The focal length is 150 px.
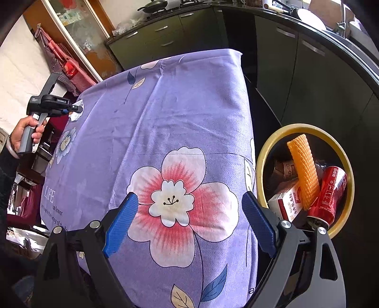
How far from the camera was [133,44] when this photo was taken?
1.235 meters

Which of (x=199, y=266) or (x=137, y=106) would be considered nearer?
(x=199, y=266)

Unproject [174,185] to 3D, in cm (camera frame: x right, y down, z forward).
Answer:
(-1.9, 4.0, 19.7)

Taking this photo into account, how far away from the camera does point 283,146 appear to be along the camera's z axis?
25.1 cm

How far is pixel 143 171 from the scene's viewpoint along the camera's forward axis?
0.221 meters

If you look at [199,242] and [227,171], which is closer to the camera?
[199,242]

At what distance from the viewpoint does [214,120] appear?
228 millimetres

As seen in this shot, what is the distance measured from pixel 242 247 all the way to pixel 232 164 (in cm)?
11.5

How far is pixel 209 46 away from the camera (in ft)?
4.598

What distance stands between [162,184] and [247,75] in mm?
1344

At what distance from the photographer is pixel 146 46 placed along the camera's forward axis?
130.0 cm

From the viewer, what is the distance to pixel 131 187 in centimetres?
21.4

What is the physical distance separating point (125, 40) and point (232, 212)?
1.872 metres

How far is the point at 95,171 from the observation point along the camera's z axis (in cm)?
25.7

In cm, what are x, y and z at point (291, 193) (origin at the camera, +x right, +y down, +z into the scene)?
(18.1, 6.4, 20.2)

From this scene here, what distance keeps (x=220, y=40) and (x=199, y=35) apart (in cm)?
27.1

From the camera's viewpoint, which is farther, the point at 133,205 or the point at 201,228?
the point at 201,228
